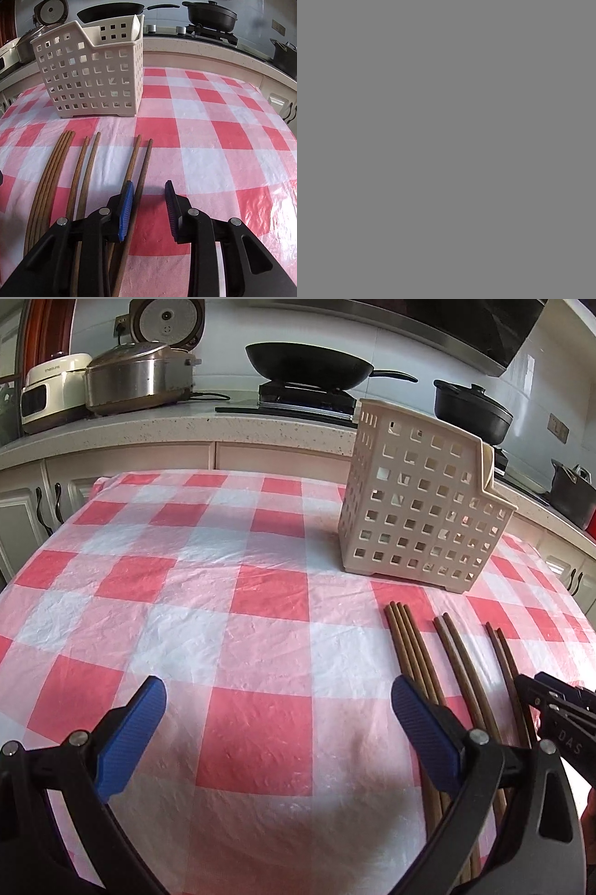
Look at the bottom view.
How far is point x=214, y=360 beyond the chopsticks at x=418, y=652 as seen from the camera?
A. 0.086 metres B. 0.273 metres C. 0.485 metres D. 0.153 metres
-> C.
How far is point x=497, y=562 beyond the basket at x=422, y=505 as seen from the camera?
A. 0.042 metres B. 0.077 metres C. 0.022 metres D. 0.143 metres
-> D.
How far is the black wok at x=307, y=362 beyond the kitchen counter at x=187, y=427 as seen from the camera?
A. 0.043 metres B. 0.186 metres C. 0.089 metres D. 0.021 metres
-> C.
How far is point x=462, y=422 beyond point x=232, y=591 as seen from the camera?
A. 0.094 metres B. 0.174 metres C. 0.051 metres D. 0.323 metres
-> D.
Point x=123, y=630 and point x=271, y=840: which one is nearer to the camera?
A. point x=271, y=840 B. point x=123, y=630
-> A.
